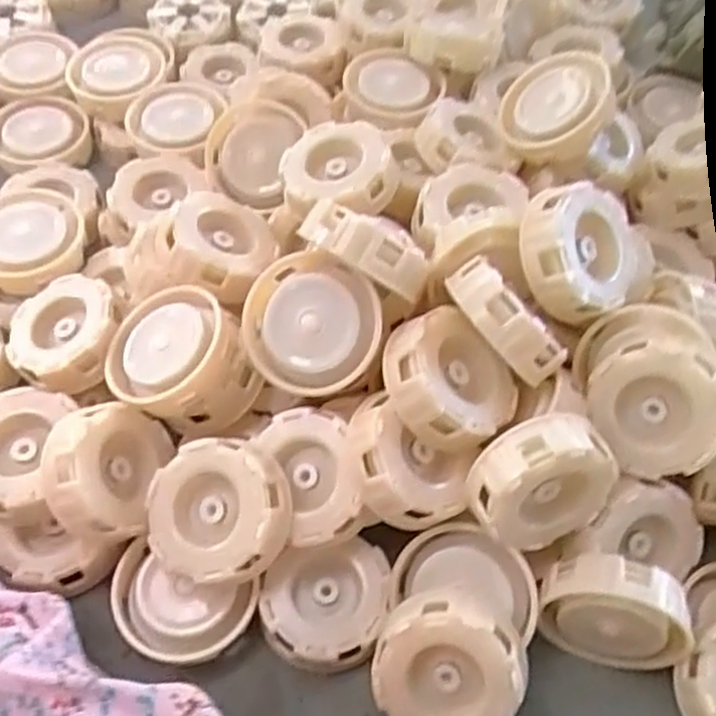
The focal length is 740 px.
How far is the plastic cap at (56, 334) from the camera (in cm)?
37.5
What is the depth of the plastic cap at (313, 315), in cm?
33.9
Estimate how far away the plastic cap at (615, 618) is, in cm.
32.0
